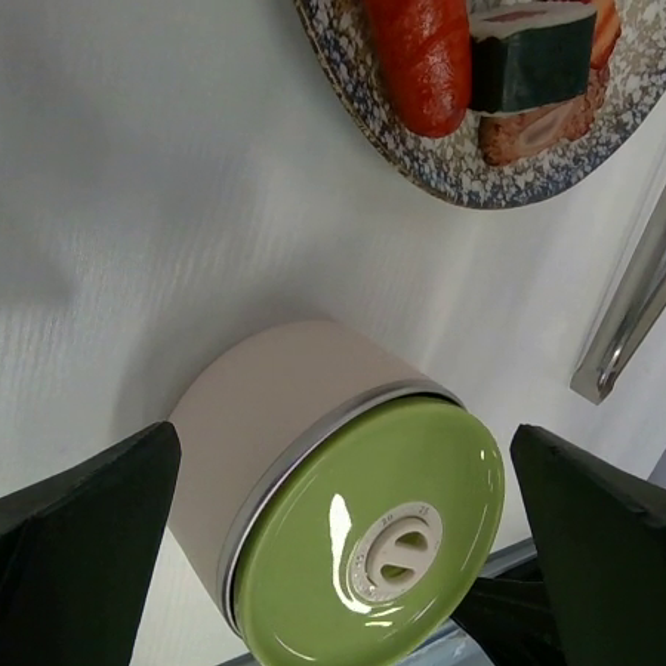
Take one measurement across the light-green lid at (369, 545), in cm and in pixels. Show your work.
True size ≈ 11.1 cm
Edge pixels: (258, 657), (485, 430)
Size in the image = √((485 - 258)² + (657 - 430)²) = 321 px
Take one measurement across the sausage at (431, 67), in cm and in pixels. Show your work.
True size ≈ 2.7 cm
Edge pixels: (382, 69), (469, 66)
Size in the image = √((469 - 382)² + (69 - 66)²) = 87 px
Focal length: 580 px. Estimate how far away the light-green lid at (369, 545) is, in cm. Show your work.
Distance from the camera = focal length · true size / size in the image = 580 · 11.1 / 321 = 20.1 cm
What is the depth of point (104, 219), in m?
0.164
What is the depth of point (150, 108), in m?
0.158
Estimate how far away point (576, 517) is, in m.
0.108
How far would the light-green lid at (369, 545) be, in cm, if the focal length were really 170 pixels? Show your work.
Distance from the camera = focal length · true size / size in the image = 170 · 11.1 / 321 = 5.9 cm
